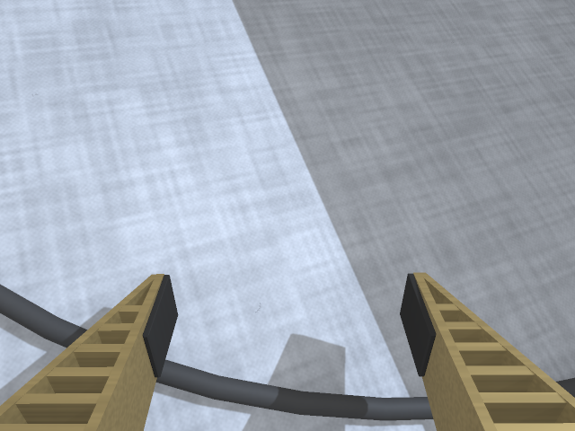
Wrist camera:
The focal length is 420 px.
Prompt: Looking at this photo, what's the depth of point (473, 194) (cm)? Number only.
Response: 14.6

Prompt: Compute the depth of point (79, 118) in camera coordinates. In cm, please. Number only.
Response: 12.5

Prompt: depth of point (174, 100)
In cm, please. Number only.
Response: 13.6

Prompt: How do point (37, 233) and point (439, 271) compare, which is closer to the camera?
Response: point (37, 233)

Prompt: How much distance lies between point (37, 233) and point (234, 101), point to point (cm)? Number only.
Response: 7.2

